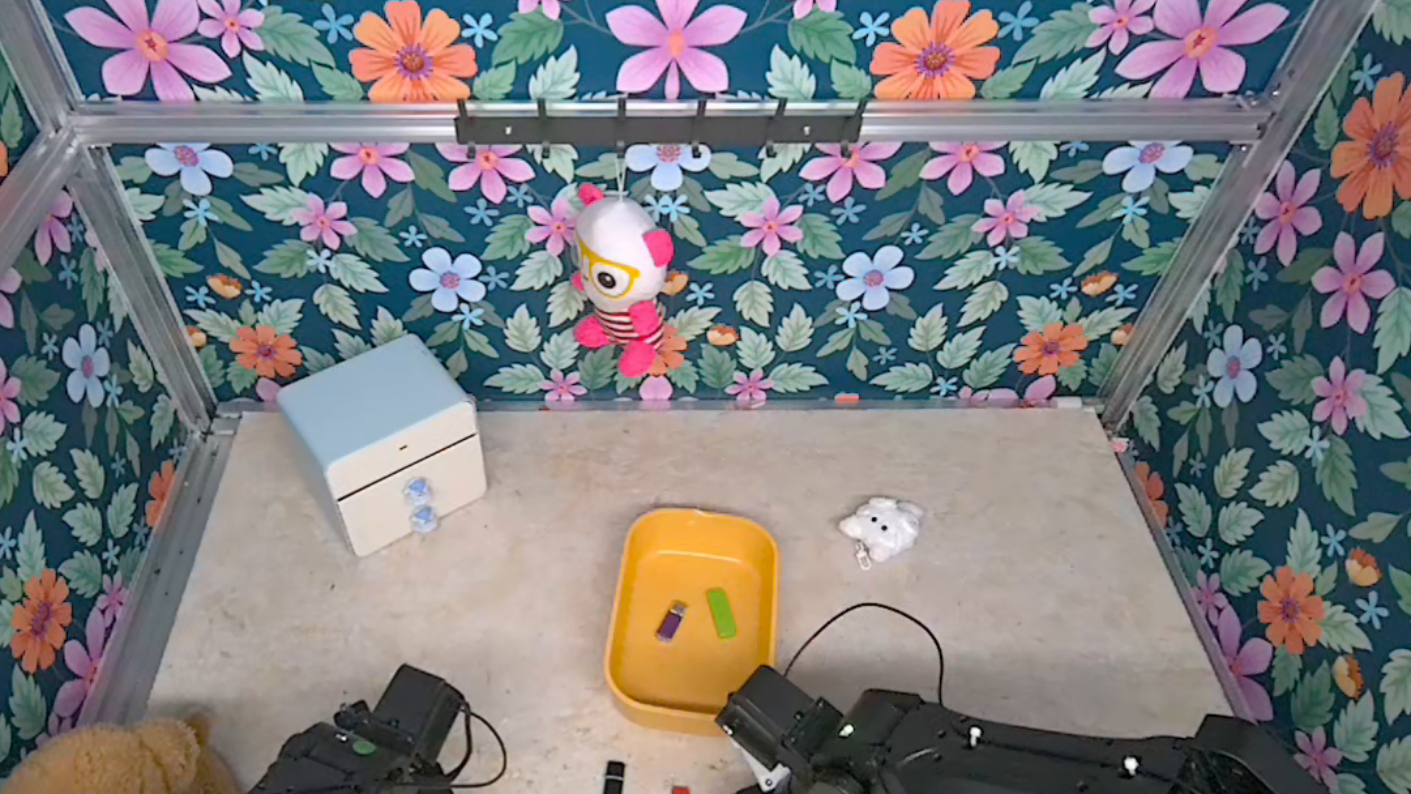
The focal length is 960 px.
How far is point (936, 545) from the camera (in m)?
1.10
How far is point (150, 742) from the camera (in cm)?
76.1
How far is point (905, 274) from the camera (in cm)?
112.2
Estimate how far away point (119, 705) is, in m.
1.00
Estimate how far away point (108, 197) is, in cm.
100.8
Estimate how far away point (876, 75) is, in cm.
93.6
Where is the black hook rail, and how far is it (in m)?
(542, 128), 0.936 m
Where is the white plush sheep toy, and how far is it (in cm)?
(885, 530), 106.5 cm
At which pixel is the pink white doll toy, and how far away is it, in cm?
(624, 252), 97.9 cm
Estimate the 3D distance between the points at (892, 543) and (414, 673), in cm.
57.2
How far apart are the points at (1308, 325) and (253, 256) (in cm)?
110.7
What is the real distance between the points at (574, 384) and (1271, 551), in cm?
79.7
